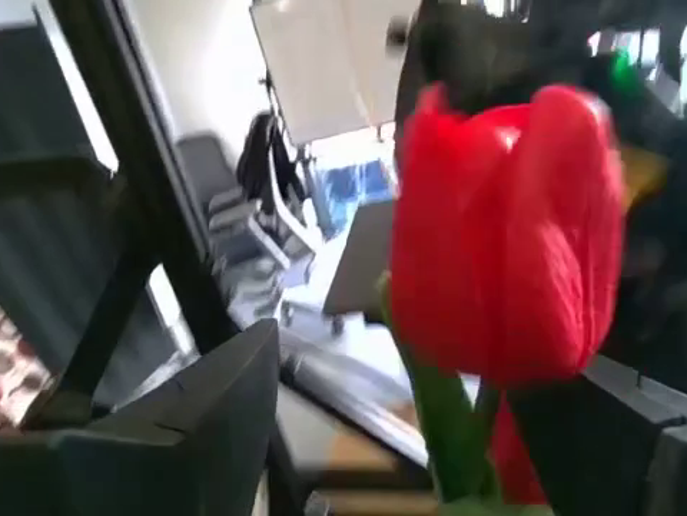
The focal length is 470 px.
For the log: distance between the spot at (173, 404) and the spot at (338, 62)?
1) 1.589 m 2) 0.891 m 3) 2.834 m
3
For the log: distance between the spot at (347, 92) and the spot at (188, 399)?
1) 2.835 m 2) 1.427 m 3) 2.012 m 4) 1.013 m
1
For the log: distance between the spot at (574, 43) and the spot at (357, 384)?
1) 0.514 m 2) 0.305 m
2
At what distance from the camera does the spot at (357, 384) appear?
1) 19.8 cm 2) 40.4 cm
2
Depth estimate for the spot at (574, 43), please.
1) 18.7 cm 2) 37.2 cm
1
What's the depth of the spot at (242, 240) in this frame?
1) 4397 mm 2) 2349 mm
2
